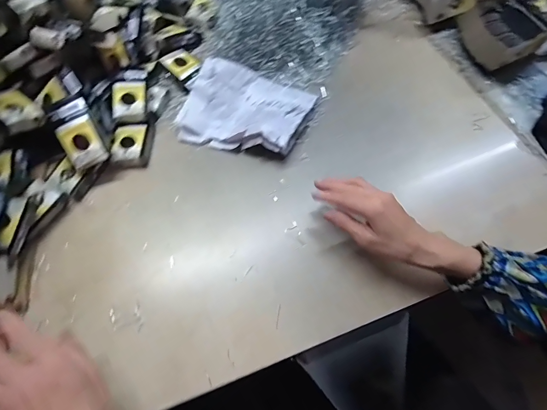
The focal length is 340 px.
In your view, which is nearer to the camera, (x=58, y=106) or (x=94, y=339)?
(x=94, y=339)

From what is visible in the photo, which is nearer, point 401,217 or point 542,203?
point 401,217

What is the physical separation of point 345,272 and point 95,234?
0.352m

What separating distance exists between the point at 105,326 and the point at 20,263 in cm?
14.9

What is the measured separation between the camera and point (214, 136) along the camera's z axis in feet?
1.767

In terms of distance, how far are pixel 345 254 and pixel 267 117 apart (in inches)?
9.23

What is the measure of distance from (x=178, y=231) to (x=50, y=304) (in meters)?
0.178

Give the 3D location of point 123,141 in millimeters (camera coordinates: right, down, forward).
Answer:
(-230, -98, 524)

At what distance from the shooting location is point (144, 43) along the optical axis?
0.585 metres

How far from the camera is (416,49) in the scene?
0.597 m

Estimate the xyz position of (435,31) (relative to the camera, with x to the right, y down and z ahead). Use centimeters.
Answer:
(28.1, -30.2, 59.1)

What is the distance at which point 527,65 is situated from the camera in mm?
588

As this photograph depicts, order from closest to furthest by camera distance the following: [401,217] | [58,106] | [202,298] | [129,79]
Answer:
[401,217] → [202,298] → [58,106] → [129,79]

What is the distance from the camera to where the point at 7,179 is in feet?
1.442

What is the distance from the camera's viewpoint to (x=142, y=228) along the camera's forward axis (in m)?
0.485

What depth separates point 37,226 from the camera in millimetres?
462

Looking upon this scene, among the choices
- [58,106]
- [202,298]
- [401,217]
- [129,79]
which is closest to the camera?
[401,217]

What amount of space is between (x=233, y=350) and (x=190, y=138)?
320mm

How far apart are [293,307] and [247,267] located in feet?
0.254

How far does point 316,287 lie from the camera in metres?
0.440

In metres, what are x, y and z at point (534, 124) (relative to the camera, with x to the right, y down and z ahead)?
(0.396, -0.122, 0.516)

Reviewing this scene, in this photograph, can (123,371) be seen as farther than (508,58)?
No

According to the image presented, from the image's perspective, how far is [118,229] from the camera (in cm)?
48.5
